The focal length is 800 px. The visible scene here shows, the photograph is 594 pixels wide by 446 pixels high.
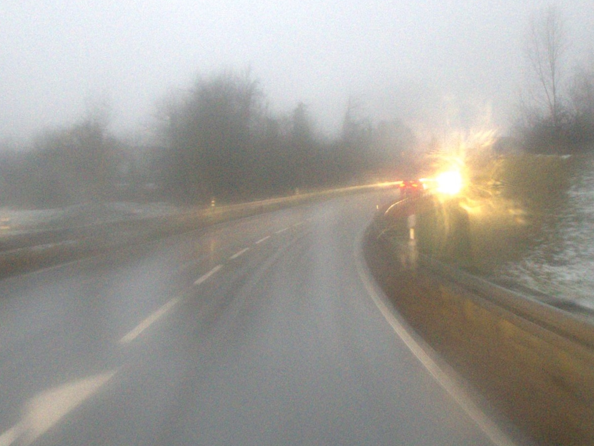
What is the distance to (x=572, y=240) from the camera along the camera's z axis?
78.3 ft

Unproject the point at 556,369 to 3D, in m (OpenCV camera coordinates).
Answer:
(2.63, 1.42, 8.24)

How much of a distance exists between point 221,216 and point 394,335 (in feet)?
101

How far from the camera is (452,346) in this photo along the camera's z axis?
9.31 meters

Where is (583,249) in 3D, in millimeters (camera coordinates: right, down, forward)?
(8534, 733, 24127)

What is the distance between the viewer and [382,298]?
43.9 feet

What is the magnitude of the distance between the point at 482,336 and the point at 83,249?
14841 mm

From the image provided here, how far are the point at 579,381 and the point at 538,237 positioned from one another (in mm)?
18845

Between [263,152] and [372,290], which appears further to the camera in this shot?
[263,152]

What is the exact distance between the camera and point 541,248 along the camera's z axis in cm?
2512

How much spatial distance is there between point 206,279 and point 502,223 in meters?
16.0

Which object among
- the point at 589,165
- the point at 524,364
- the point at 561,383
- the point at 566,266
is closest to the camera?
the point at 561,383

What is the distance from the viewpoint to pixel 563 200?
85.1 ft

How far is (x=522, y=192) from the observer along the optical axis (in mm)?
30787

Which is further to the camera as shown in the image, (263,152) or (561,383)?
(263,152)

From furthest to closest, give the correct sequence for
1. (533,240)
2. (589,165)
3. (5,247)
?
1. (589,165)
2. (533,240)
3. (5,247)

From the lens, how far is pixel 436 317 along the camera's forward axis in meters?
11.6

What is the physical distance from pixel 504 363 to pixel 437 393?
1.88m

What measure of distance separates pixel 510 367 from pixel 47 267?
11.6 metres

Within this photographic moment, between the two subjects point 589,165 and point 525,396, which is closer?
point 525,396

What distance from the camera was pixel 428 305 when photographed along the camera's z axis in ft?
44.1

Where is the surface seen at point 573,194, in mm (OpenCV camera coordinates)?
(9079, -906, 26600)

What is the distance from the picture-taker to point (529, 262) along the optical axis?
81.4 ft
